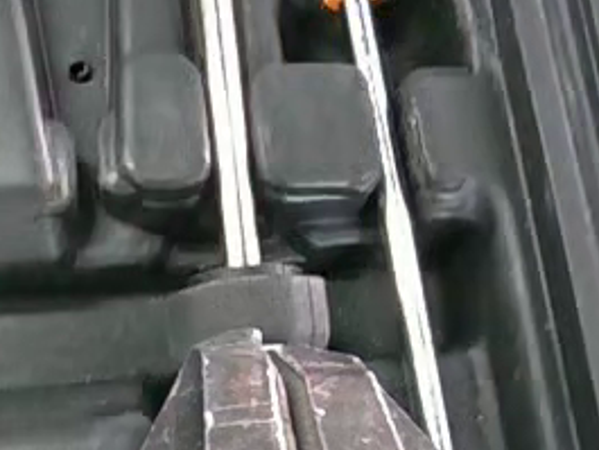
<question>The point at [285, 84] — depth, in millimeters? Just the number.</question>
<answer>115</answer>
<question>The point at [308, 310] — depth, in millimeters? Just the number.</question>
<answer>97</answer>
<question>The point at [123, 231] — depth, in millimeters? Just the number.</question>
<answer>118</answer>
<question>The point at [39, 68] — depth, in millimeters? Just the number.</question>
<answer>120</answer>
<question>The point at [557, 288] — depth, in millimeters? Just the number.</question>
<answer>109</answer>
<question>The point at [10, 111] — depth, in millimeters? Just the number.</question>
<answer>114</answer>
